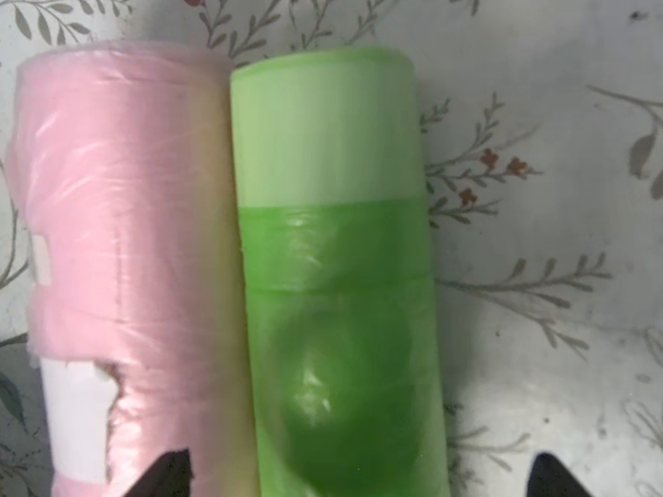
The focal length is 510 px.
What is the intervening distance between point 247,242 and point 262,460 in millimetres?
42

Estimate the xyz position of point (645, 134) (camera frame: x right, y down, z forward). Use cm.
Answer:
(7.0, -2.4, 10.8)

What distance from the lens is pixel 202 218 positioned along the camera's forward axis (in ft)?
0.364

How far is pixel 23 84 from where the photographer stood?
10.9 centimetres

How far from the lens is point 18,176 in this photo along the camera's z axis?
0.114 meters

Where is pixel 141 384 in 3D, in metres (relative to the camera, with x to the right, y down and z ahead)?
(-0.037, 0.025, 0.108)

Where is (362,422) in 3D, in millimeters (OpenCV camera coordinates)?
(6, 31, 103)

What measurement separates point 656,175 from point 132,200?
0.112 metres

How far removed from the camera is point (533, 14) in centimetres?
11.3

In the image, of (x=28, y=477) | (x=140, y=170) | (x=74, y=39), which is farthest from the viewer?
(x=28, y=477)

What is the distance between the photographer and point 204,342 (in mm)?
112

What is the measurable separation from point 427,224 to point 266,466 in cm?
5.7

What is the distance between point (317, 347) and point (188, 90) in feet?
0.183

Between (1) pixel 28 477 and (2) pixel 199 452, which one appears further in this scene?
(1) pixel 28 477

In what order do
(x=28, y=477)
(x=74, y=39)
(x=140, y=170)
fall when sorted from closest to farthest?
(x=140, y=170)
(x=74, y=39)
(x=28, y=477)

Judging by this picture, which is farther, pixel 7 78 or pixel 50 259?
pixel 7 78

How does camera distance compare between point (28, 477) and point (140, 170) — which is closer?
point (140, 170)

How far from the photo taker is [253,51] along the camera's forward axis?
138mm

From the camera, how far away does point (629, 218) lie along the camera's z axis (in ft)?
0.367

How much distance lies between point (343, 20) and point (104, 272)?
0.261 ft

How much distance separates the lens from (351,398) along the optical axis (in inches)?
4.02

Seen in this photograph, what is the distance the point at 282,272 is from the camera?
0.338 feet

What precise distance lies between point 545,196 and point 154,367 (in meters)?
0.093
